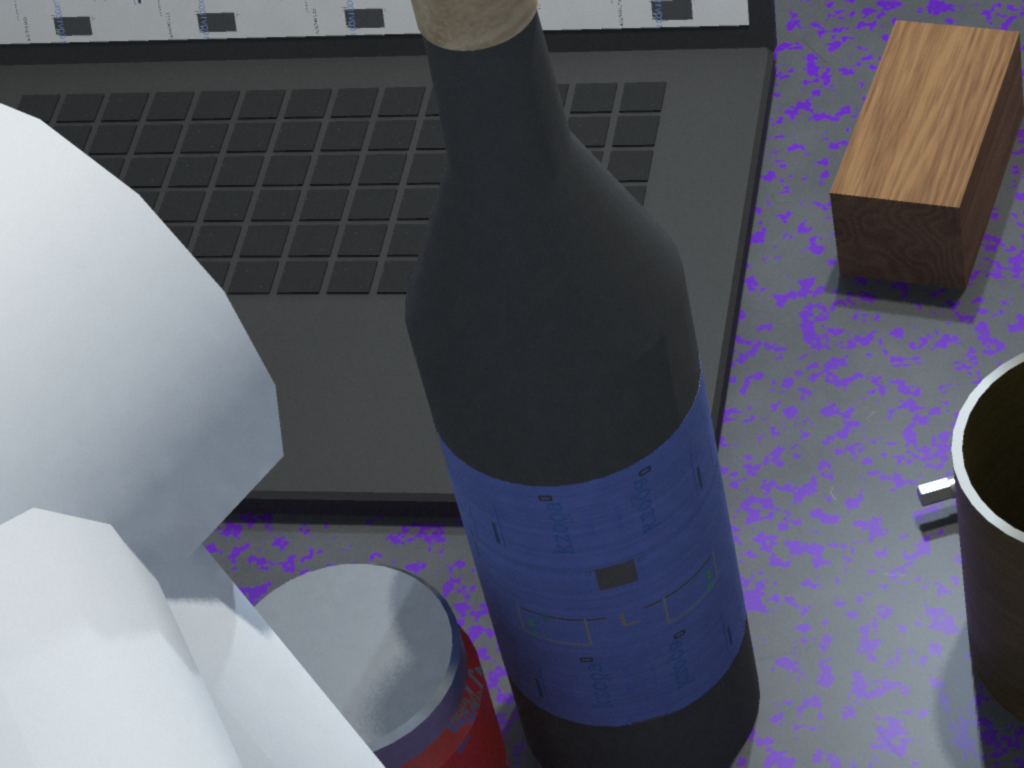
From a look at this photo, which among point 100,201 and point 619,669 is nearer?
point 100,201

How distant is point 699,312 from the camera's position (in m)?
0.977

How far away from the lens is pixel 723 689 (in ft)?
2.749

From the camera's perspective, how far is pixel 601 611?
2.586 ft

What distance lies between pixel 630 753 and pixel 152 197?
0.340 meters

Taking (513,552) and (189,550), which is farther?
(513,552)

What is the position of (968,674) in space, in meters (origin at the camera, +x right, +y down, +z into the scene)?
(0.142, 0.090, 0.868)

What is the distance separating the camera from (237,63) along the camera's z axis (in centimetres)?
111.5

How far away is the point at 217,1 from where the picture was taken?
1.107 m

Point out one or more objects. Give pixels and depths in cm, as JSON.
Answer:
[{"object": "jar", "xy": [391, 664], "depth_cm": 78.3}]

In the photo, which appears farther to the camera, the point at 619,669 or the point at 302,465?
the point at 302,465

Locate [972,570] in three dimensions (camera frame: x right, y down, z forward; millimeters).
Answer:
(136, 55, 825)

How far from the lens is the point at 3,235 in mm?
509

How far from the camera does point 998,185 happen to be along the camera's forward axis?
3.305ft

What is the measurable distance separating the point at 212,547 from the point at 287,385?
2.64 inches

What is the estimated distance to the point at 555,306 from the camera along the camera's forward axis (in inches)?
28.08

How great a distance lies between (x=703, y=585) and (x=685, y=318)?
0.096 meters

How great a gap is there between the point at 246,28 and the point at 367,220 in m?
0.119
